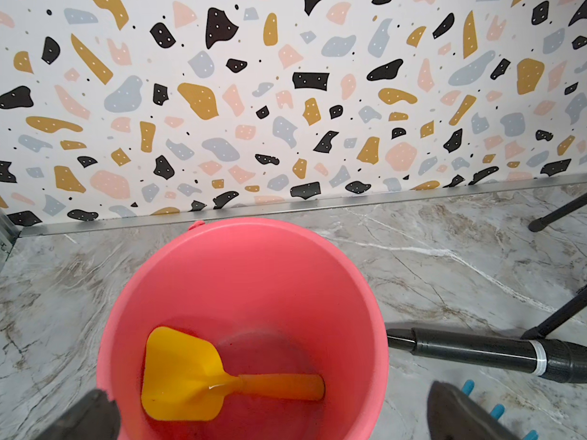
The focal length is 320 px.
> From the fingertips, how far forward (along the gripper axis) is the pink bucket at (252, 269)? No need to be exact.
22 centimetres
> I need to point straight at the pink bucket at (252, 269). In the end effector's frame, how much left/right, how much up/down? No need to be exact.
left: 2 centimetres; down: 11 centimetres
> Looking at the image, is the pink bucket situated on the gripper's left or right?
left
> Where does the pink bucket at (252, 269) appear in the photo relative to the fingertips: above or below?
above
